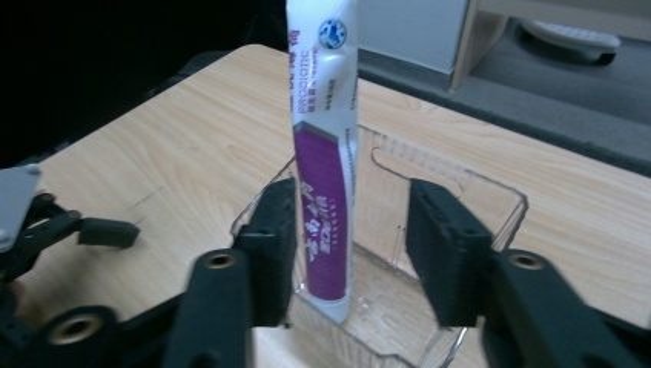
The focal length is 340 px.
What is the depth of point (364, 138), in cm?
18.9
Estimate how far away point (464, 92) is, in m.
1.349
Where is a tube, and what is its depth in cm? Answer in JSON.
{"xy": [326, 177], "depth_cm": 16.4}
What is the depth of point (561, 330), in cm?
5.1
